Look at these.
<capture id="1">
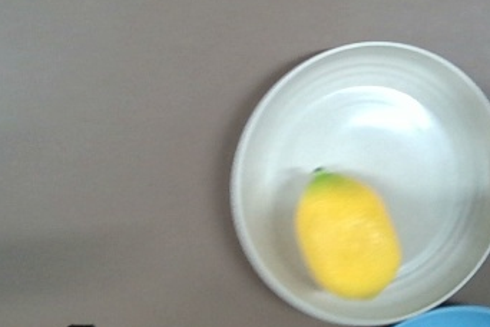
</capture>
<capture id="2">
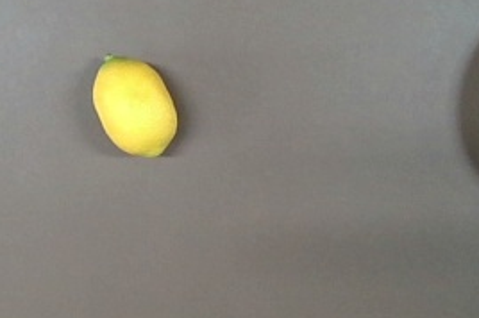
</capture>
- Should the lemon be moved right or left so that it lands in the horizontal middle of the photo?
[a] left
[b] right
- [b] right
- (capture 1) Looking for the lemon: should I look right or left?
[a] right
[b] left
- [a] right
